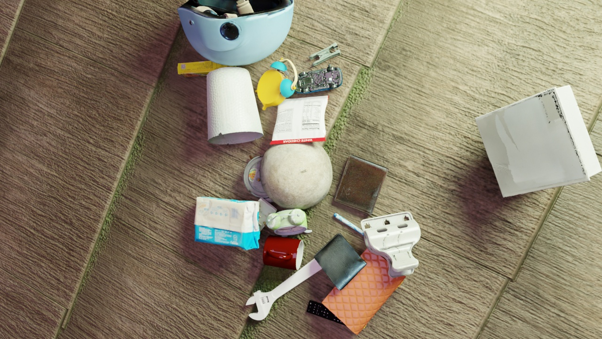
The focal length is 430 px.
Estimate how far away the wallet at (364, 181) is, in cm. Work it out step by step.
Edge pixels: (369, 161), (351, 207)
True size ≈ 11.8 cm
Size in pixels = √((369 - 351)² + (207 - 161)²) = 49 px
Depth = focal length × true size / size in pixels = 430 × 11.8 / 49 = 103.6 cm
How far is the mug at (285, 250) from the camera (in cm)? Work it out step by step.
Edge pixels: (263, 249), (303, 255)
True size ≈ 9.6 cm
Size in pixels = √((303 - 263)² + (255 - 249)²) = 40 px
Depth = focal length × true size / size in pixels = 430 × 9.6 / 40 = 103.2 cm
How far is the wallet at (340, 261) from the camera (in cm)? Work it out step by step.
Edge pixels: (325, 245), (353, 277)
True size ≈ 10.0 cm
Size in pixels = √((353 - 325)² + (277 - 245)²) = 43 px
Depth = focal length × true size / size in pixels = 430 × 10.0 / 43 = 100.0 cm
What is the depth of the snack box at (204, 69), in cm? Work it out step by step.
Edge pixels: (177, 70), (226, 66)
True size ≈ 12.7 cm
Size in pixels = √((226 - 177)² + (70 - 66)²) = 49 px
Depth = focal length × true size / size in pixels = 430 × 12.7 / 49 = 111.4 cm
